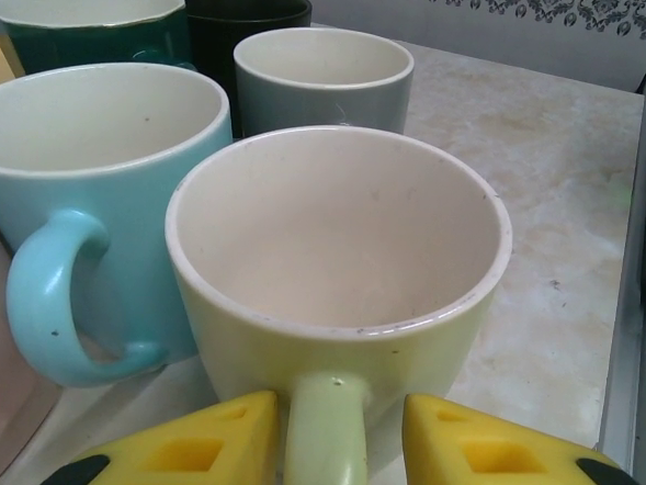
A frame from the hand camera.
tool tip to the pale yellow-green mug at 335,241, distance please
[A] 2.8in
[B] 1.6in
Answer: A
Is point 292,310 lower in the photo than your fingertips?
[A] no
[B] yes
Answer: A
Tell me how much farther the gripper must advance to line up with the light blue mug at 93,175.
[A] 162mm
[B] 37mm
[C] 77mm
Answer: B
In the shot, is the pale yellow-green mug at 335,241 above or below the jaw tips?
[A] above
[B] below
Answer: A
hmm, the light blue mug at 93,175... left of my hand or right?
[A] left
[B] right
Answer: A
